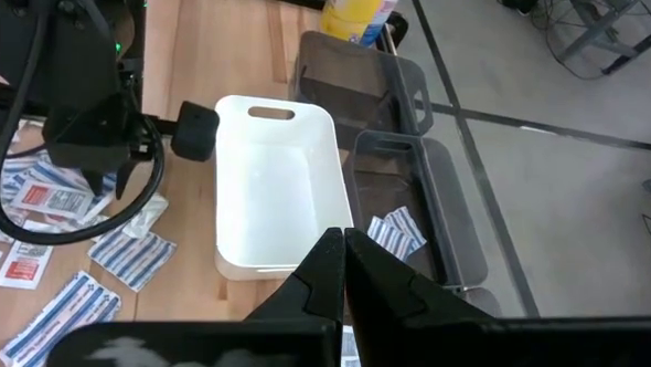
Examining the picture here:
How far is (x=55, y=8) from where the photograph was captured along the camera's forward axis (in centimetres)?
18.6

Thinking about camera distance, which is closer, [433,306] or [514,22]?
[433,306]

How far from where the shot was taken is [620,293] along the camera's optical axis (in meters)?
1.874

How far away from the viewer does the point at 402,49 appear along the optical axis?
7.495 ft

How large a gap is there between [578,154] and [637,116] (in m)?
1.113

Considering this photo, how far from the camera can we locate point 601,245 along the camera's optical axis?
2.014 m

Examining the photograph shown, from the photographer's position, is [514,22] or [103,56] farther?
[514,22]

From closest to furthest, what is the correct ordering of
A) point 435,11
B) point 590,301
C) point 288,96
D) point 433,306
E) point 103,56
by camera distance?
point 433,306
point 103,56
point 288,96
point 590,301
point 435,11

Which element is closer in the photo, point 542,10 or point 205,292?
point 205,292

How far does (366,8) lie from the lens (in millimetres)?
568

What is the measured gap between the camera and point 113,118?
25.4 centimetres

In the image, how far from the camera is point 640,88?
3.273 meters

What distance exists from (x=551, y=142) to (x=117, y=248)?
263.5 cm

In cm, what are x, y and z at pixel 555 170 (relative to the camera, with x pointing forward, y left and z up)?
(221.7, -141.2, 7.8)

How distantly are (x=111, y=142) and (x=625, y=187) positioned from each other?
3.020m

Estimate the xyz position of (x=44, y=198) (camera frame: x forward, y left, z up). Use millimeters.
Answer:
(351, 284, -15)

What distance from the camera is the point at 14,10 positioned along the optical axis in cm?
18.2

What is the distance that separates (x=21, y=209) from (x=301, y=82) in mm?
383

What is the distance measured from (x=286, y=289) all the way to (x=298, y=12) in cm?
67.1

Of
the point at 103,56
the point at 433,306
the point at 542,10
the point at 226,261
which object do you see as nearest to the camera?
the point at 433,306

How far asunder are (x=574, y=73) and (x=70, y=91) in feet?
11.992

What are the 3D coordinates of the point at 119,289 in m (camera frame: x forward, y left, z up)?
(0.341, 0.201, -0.103)

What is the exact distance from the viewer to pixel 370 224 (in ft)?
1.551
